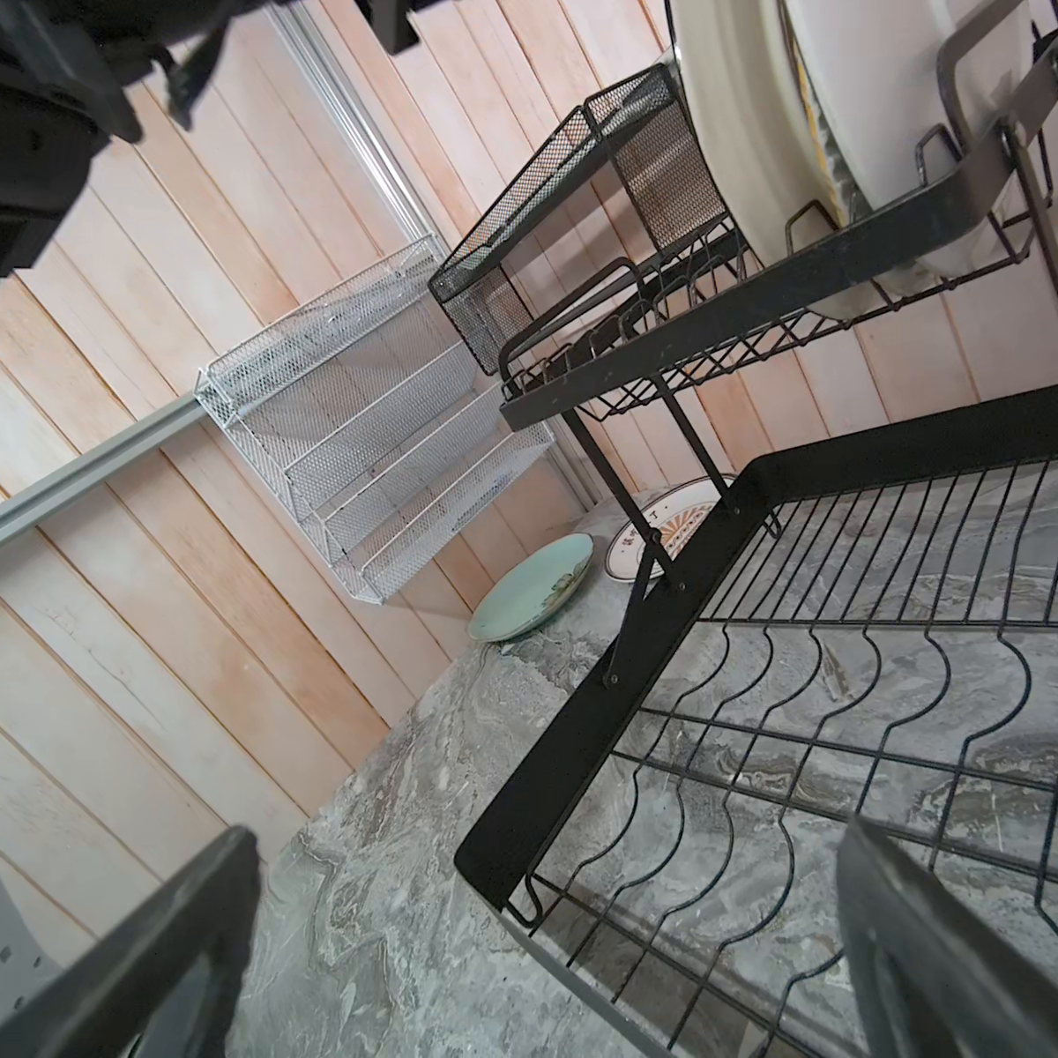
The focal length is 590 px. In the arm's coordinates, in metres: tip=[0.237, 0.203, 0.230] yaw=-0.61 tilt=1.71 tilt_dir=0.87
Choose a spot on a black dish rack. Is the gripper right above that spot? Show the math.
Black dish rack: at (912, 648)
Spot straight below the gripper: below the image
Offset right in the image ≈ 0.136 m
Offset up in the image ≈ 0.249 m
Image right, in the arm's axes = (cos(yaw), sin(yaw)) = (cos(-0.61), sin(-0.61)) = (0.820, -0.573)
Image up, in the arm's axes = (-sin(yaw), cos(yaw)) = (0.573, 0.820)
Move = offset right * image right + offset up * image up = 0.136 * (0.820, -0.573) + 0.249 * (0.573, 0.820) = (0.254, 0.126) m
Goal = tip + move = (0.237, 0.203) + (0.254, 0.126) = (0.491, 0.329) m
Length of the move = sqrt(0.254^2 + 0.126^2) = 0.284 m
Lined up (within 0.02 m)? 0.284 >= 0.02, so no
